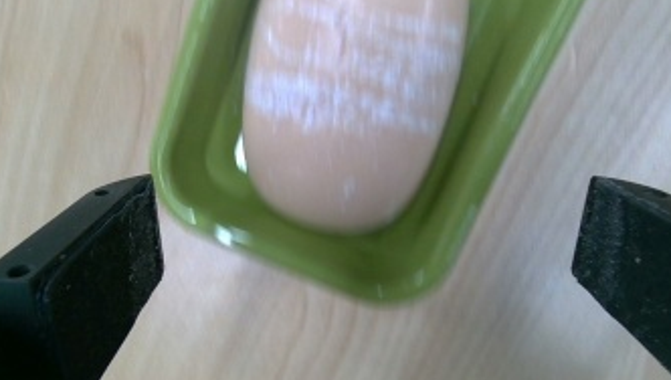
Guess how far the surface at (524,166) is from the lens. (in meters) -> About 0.146 meters from the camera.
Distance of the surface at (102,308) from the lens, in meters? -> Around 0.071 meters.
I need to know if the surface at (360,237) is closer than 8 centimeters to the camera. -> no
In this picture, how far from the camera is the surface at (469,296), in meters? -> Roughly 0.157 meters from the viewpoint.
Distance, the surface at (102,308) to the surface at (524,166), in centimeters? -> 12.9 centimeters or so.
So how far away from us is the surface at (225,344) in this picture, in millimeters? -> 170 millimeters from the camera.
